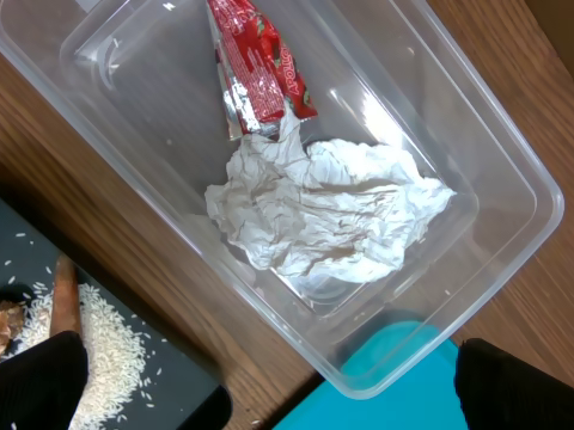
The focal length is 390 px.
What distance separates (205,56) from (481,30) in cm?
23.4

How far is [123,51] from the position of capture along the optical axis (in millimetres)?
285

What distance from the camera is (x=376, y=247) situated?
298mm

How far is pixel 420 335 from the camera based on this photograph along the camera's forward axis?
25.7cm

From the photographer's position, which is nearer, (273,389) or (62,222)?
(62,222)

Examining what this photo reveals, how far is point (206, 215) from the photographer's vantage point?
304mm

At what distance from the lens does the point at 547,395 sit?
0.068 meters

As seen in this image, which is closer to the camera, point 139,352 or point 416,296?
point 139,352

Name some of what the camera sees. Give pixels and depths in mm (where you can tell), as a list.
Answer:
- red wrapper (255, 66): 270 mm
- clear tub (493, 142)
- orange stick (66, 299): 286 mm
- napkin (324, 221): 294 mm

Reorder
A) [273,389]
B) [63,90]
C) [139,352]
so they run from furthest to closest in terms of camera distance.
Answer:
[273,389] > [139,352] > [63,90]

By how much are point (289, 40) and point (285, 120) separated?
0.246ft

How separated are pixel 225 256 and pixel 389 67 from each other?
0.202 metres

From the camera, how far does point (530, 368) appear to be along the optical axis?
7.7 centimetres

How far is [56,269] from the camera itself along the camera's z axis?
288mm

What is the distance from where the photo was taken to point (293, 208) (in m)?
0.290

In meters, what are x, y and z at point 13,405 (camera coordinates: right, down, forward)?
(-0.050, 0.035, 0.068)

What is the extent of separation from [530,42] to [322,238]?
0.832 ft

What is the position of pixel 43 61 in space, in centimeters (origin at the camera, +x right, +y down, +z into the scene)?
(-17.3, -10.9, 26.7)
